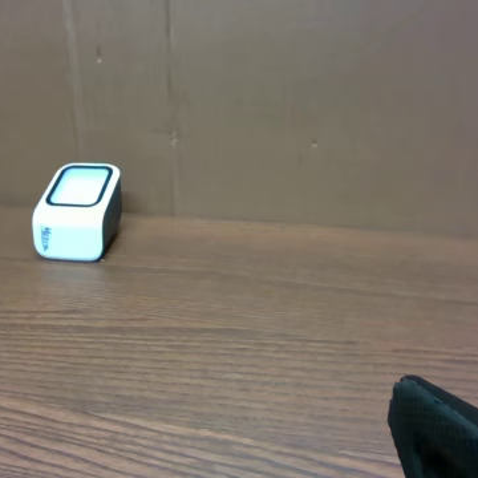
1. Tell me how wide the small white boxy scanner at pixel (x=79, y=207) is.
11.1 centimeters
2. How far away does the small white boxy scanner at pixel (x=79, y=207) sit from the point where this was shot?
52.0 centimeters
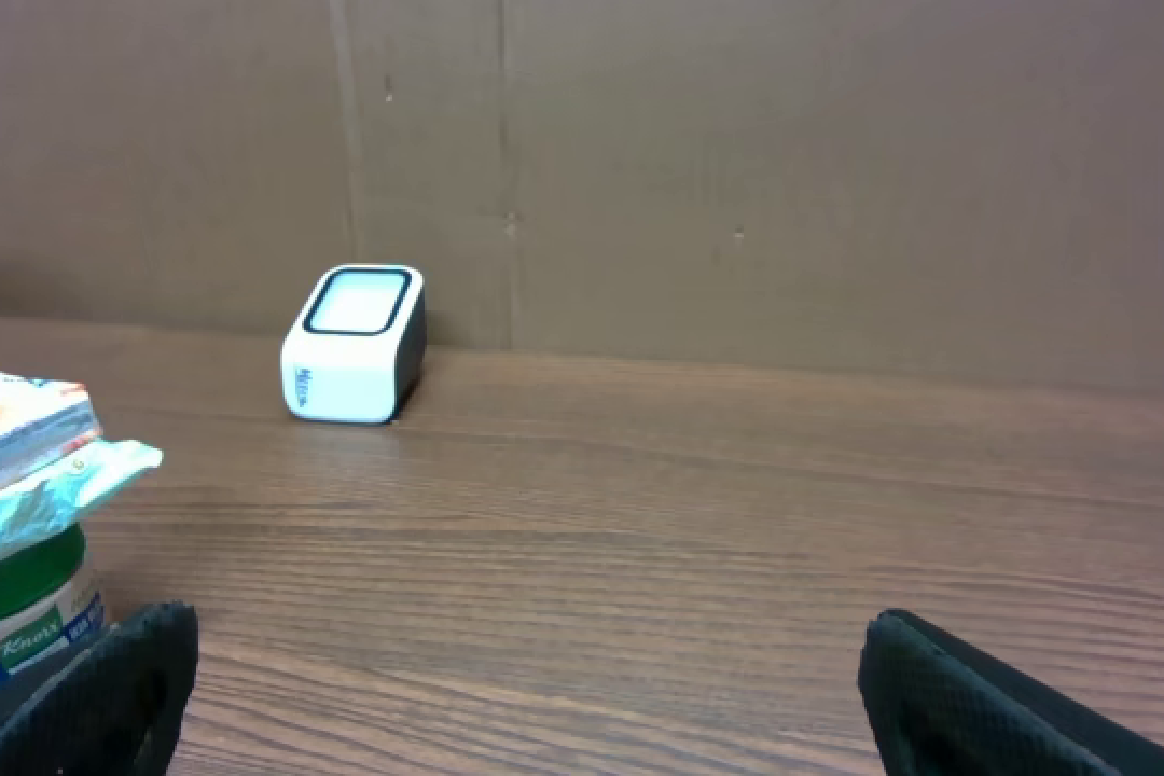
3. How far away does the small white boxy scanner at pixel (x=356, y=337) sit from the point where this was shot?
52.0 centimeters
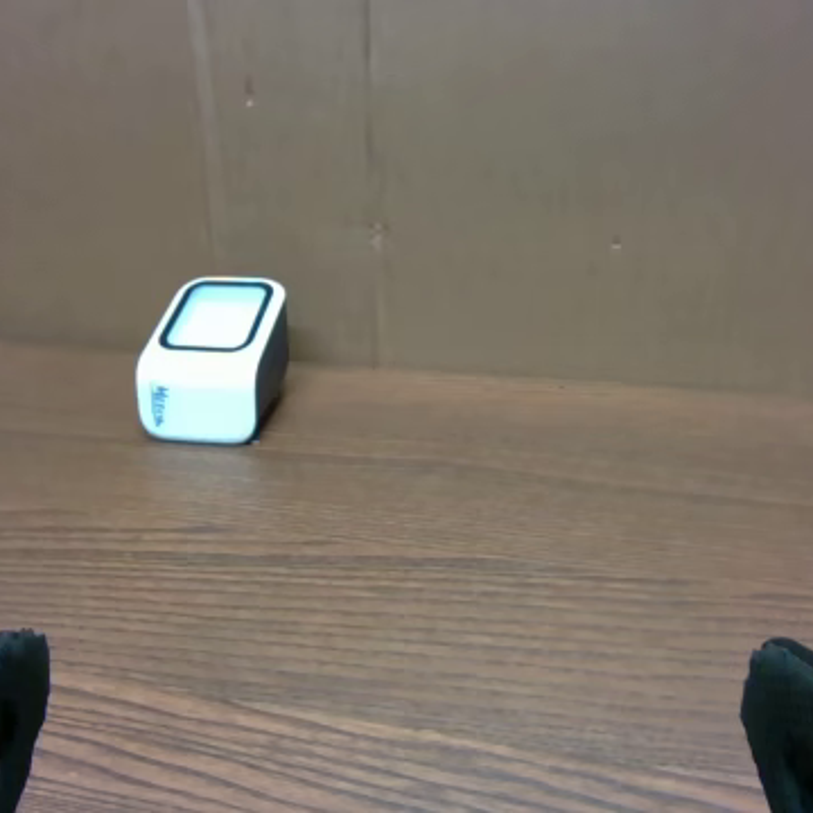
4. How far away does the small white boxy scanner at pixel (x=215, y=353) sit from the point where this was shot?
52.0 centimeters
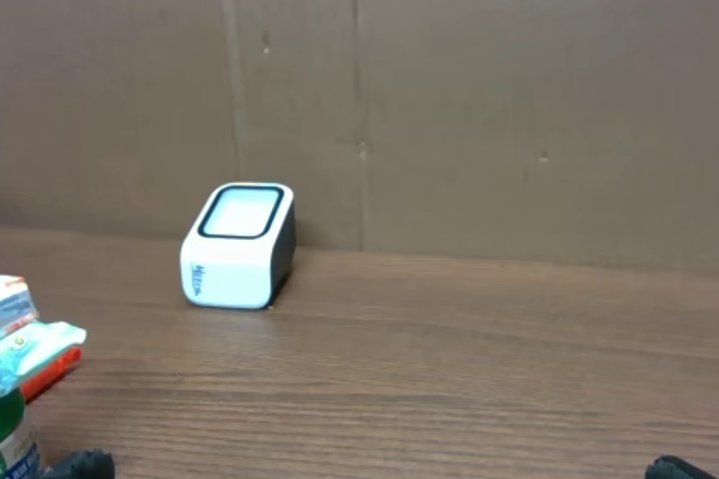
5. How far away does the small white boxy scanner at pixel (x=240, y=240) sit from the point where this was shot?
52.0 centimeters
